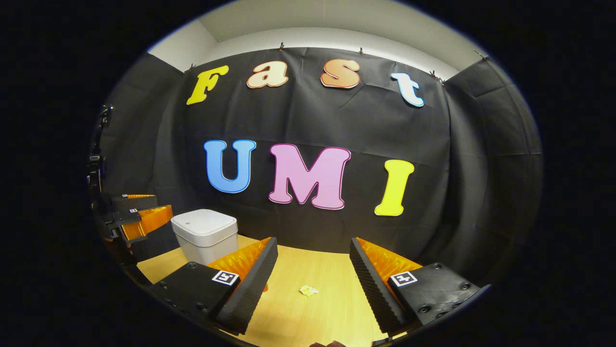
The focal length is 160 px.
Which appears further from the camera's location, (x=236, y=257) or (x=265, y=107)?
(x=265, y=107)

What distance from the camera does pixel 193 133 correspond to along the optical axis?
0.724m

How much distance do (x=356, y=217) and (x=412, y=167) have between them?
40.6 cm

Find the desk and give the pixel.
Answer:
(308, 318)

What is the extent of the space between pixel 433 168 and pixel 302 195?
2.345 feet

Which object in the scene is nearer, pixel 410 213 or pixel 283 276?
pixel 283 276

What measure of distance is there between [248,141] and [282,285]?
30.71 inches

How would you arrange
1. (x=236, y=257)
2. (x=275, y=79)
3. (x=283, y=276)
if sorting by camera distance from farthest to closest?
(x=275, y=79) → (x=283, y=276) → (x=236, y=257)

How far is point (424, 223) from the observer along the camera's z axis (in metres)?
0.670

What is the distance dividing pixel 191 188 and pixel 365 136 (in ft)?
3.585

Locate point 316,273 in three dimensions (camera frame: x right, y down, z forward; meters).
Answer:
(0.034, 0.522, 0.598)

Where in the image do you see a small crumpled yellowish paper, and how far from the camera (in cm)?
[308, 290], 47.0 cm

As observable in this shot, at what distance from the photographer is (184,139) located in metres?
0.737

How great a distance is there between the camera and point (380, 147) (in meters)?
0.655

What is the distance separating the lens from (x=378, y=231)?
724 mm

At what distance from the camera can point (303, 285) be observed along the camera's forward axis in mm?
507

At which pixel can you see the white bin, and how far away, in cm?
(206, 235), 36.6 cm

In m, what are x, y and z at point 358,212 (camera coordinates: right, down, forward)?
(0.245, 0.197, 0.723)

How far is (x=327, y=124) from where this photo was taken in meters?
0.679

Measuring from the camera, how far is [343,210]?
731mm
